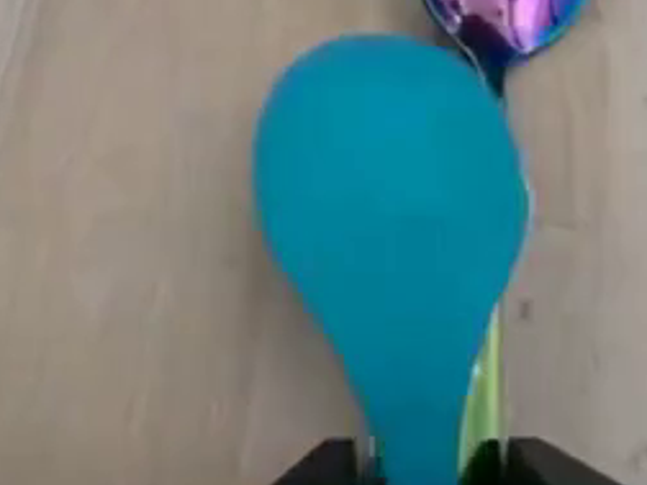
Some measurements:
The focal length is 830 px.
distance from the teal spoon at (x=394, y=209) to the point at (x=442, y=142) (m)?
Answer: 0.011 m.
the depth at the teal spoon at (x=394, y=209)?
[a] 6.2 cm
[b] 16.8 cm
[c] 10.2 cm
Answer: c
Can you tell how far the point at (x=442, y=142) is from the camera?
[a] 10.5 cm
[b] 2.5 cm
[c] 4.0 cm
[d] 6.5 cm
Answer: a
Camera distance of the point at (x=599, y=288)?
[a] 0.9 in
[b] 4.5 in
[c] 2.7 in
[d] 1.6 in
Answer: b
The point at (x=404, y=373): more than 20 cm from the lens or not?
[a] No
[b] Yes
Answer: a
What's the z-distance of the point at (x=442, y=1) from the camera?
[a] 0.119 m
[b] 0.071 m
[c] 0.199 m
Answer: a
